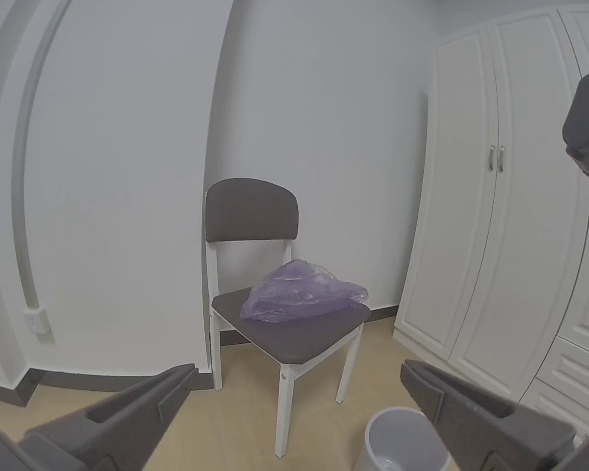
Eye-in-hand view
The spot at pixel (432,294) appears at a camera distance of 39.6 inches.
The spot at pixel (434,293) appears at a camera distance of 39.2 inches.
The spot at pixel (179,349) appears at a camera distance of 26.6 inches.
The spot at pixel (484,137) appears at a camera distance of 29.6 inches.
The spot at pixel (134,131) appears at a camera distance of 21.4 inches.
